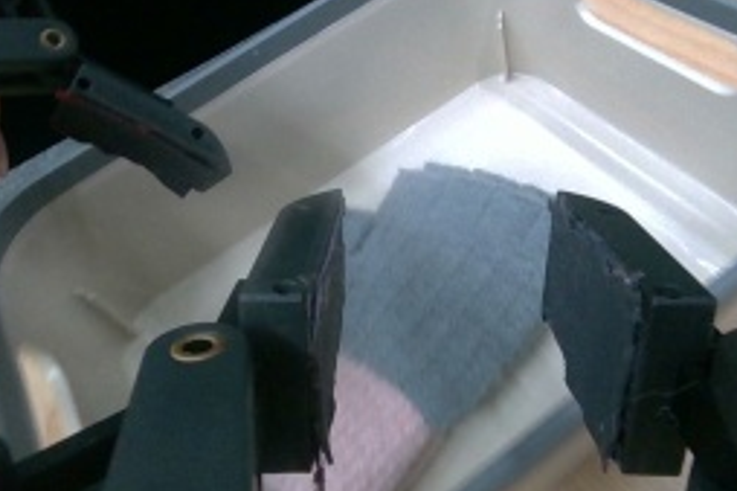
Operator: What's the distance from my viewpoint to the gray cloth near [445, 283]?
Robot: That's 25.0 centimeters.
